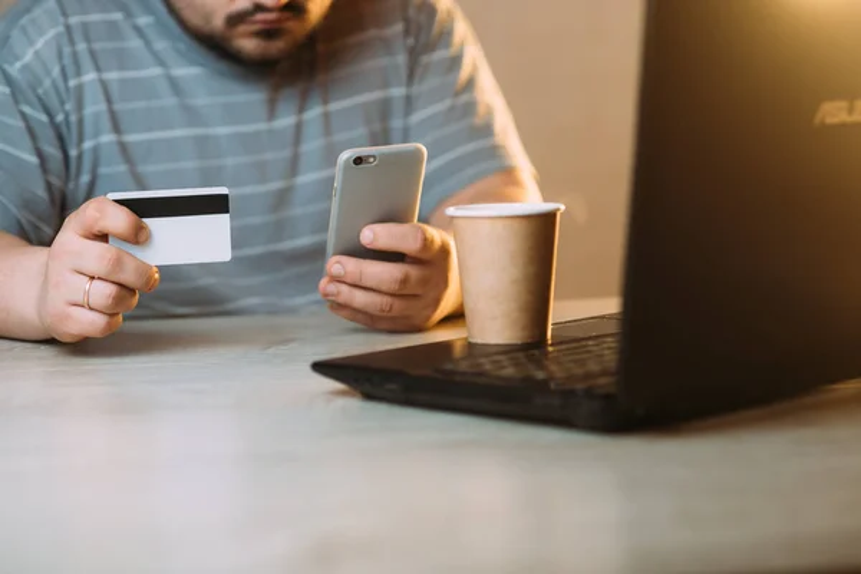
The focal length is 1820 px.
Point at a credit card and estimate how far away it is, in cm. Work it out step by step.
Pixel: (180, 226)
Edges: (108, 198), (228, 231)
Apparent span = sqrt((228 - 108)^2 + (231 - 198)^2) = 124 px
Real span ≈ 8.4 cm
Distance = focal length * real span / apparent span = 1820 * 8.4 / 124 = 123.3 cm
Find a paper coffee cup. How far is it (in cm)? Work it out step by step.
Pixel: (507, 269)
Edges: (505, 204), (510, 343)
Apparent span = sqrt((510 - 505)^2 + (343 - 204)^2) = 139 px
Real span ≈ 8.6 cm
Distance = focal length * real span / apparent span = 1820 * 8.6 / 139 = 112.6 cm
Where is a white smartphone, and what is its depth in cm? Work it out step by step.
Pixel: (375, 195)
Edges: (327, 260), (409, 144)
Apparent span = sqrt((409 - 327)^2 + (260 - 144)^2) = 142 px
Real span ≈ 10.2 cm
Distance = focal length * real span / apparent span = 1820 * 10.2 / 142 = 130.7 cm
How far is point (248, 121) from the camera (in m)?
1.711
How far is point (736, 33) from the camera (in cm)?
89.1
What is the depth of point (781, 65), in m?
0.919
